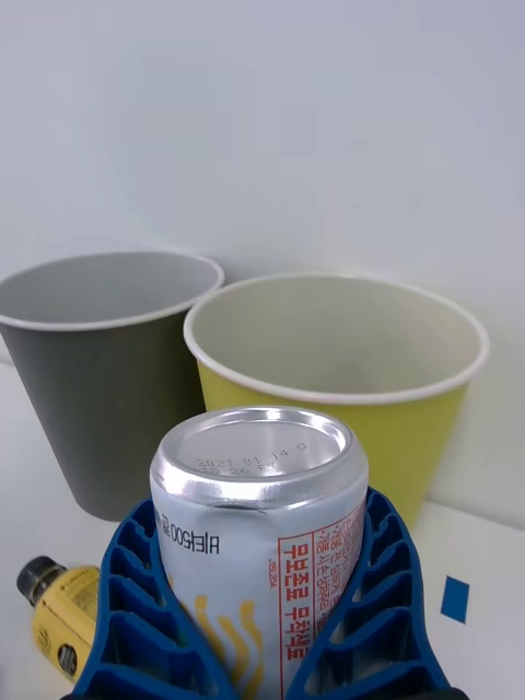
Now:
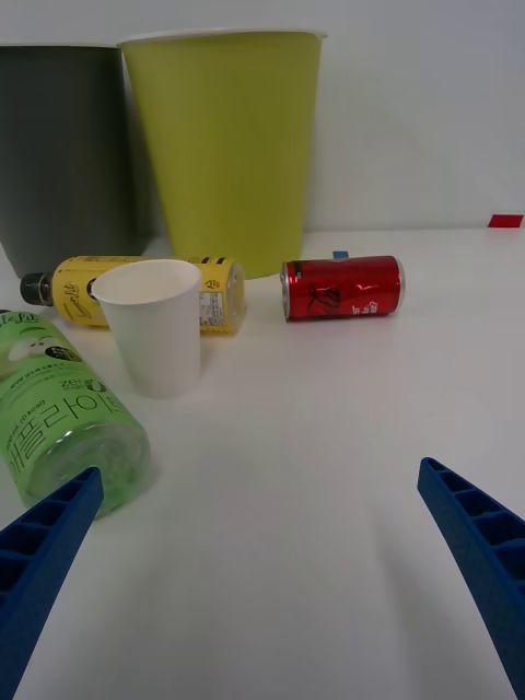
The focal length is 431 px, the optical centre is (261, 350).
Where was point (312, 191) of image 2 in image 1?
[441, 460]
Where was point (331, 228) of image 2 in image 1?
[462, 505]
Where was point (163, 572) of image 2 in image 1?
out of view
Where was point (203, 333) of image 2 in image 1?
out of view
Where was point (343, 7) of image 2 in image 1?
out of view
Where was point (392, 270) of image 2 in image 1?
out of view
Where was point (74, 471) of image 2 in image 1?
out of view
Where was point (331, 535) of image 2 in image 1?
out of view
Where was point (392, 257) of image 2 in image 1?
out of view
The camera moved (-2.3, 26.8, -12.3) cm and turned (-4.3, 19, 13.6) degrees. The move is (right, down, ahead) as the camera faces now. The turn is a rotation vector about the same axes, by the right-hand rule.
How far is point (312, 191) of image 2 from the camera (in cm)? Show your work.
Same point in image 1: (441, 460)
Lens distortion: small
Without the rotation = (441, 460) rotated by (4.3, -19, -13.6) degrees = (303, 394)
Shift in y = 394 − 191 = 203 px
Pixels from centre = 394 − 350 = 44 px
Depth = (focal length × move down − pixels from centre × move ahead) / shift = (431 × 26.8 − 44 × (-12.3)) / 203 = (11550.8 − (-541.2)) / 203 = 12092 / 203 = 59.6 cm
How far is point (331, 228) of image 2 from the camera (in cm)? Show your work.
Same point in image 1: (462, 505)
Lens distortion: small
Without the rotation = (462, 505) rotated by (4.3, -19, -13.6) degrees = (328, 427)
Shift in y = 427 − 228 = 199 px
Pixels from centre = 427 − 350 = 77 px
Depth = (focal length × move down − pixels from centre × move ahead) / shift = (431 × 26.8 − 77 × (-12.3)) / 199 = (11550.8 − (-947.1)) / 199 = 12497.9 / 199 = 62.8 cm
